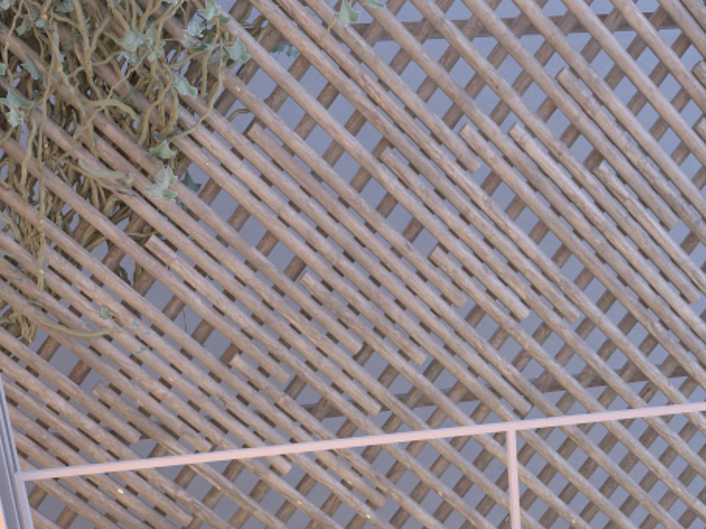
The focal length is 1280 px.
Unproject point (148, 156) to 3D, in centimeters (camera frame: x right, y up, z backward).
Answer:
(-42, 20, -299)

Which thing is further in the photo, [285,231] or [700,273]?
[700,273]

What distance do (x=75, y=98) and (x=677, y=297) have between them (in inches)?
55.8

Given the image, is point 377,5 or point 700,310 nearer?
point 377,5

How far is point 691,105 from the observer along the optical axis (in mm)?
4540

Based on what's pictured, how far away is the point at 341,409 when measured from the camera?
10.1 feet

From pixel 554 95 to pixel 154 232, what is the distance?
0.94 meters

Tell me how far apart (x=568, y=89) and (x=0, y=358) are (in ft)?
4.54

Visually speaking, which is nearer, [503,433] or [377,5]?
[377,5]

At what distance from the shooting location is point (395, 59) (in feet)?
10.4

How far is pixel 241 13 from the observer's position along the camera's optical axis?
10.2 feet

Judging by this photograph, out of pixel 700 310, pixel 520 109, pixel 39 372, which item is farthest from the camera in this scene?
pixel 700 310

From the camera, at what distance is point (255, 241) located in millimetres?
4399

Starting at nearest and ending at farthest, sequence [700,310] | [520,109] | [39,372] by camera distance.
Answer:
[39,372]
[520,109]
[700,310]

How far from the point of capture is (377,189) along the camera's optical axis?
4.44m

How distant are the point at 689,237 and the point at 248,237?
156 centimetres

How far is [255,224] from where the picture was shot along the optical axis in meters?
4.40

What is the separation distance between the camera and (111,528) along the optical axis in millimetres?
2971

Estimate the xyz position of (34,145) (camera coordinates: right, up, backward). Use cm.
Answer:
(-65, 21, -300)

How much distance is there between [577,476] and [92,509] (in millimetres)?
1174

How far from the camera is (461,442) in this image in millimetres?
3208

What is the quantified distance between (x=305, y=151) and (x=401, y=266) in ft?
1.02

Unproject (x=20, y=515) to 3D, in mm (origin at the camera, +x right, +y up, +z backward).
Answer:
(-377, -272, -1485)
